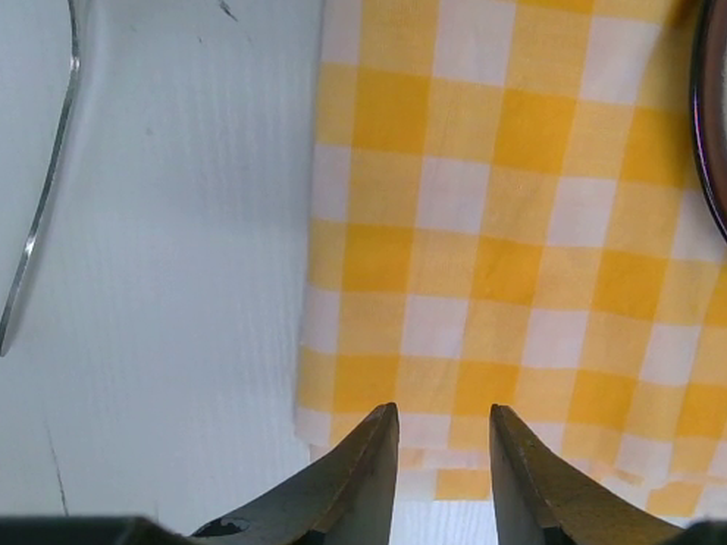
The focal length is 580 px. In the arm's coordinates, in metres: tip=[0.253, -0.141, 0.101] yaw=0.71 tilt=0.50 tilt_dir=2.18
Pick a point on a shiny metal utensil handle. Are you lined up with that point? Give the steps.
Shiny metal utensil handle: pixel (15, 296)
Going straight down, the gripper lands at: (432, 313)
Offset right in the picture ≈ -0.163 m
Offset up in the picture ≈ 0.008 m
Picture right, in the arm's axes = (cos(yaw), sin(yaw)) = (cos(0.71), sin(0.71)) = (0.758, 0.652)
Picture up, in the arm's axes = (-sin(yaw), cos(yaw)) = (-0.652, 0.758)
Move = offset right · picture right + offset up · picture up = -0.163 · (0.758, 0.652) + 0.008 · (-0.652, 0.758) = (-0.129, -0.100) m
Goal = tip + move = (0.253, -0.141) + (-0.129, -0.100) = (0.124, -0.241) m
Distance to move = √((-0.129)² + (-0.100)²) = 0.163 m
Lined up (within 0.02 m)? 0.163 ≥ 0.02, so no
